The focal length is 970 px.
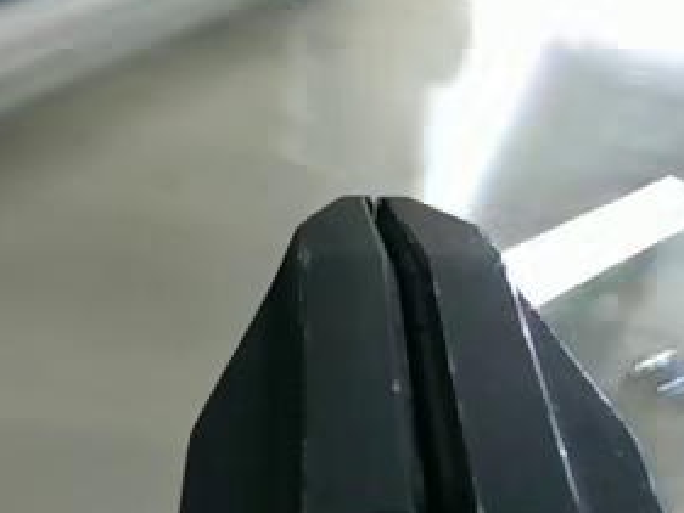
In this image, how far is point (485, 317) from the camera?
0.236 feet

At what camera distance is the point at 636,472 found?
2.58 inches

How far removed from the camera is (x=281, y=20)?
330 millimetres

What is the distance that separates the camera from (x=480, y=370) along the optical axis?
0.07 metres

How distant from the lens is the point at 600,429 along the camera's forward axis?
67mm
